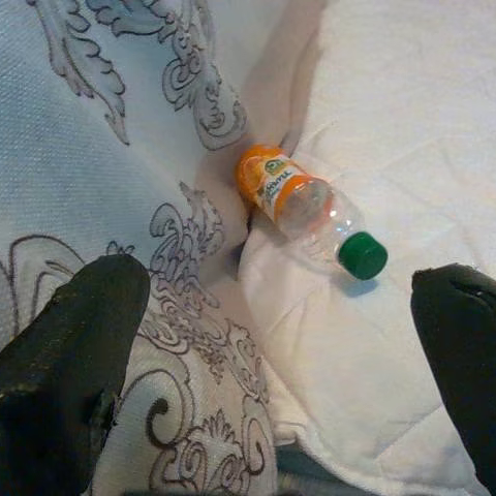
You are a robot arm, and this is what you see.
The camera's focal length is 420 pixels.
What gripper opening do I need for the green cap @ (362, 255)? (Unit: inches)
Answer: Around 1.3 inches across.
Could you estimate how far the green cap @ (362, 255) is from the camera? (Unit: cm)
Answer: The depth is 28.6 centimetres.
